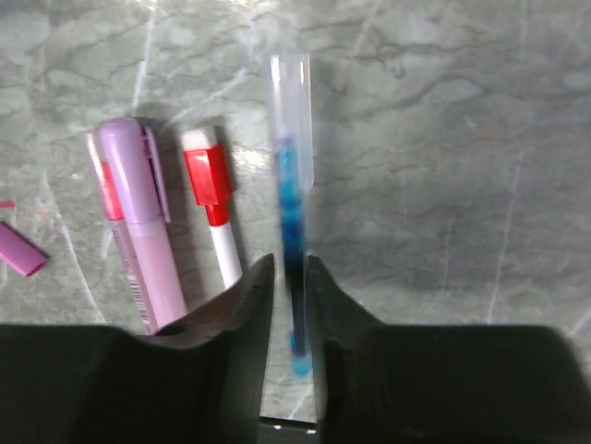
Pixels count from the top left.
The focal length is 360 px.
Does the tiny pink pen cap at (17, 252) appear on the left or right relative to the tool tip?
left
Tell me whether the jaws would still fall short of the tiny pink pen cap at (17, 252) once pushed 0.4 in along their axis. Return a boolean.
true
